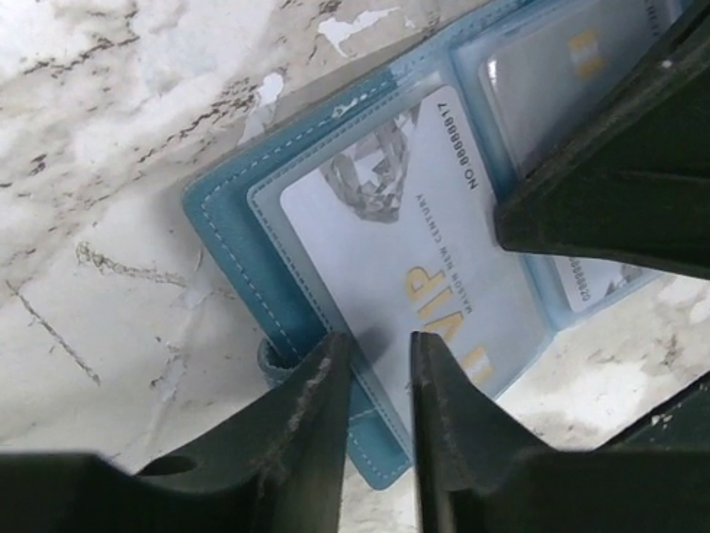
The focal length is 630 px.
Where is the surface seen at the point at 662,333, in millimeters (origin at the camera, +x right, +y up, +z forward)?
(116, -25, 227)

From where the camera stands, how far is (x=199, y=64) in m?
0.143

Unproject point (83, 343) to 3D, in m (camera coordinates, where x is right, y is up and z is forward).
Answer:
(-0.064, -0.018, 0.155)

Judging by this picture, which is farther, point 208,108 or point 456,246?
point 456,246

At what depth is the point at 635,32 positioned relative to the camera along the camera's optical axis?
169 millimetres

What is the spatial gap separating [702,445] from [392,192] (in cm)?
20.1

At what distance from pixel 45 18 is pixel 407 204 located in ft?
0.286

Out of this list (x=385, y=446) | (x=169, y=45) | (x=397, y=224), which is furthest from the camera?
(x=385, y=446)

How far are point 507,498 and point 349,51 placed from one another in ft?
0.442

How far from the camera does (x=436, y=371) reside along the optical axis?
0.368 feet

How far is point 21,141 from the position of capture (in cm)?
13.7

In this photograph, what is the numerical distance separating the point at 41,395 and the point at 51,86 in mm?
72

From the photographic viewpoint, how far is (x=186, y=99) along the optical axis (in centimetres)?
14.5

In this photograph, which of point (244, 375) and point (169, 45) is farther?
point (244, 375)

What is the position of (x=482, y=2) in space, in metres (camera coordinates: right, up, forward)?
(0.033, 0.069, 0.160)

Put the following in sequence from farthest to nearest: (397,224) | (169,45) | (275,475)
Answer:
(397,224) → (169,45) → (275,475)

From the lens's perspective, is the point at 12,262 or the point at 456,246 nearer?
the point at 12,262

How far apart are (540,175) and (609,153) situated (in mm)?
18

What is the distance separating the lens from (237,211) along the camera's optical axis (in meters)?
0.147

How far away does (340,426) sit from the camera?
0.120 meters

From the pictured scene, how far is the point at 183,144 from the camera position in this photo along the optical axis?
5.82 inches

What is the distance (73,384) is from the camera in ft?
0.517

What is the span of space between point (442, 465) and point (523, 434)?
0.016m
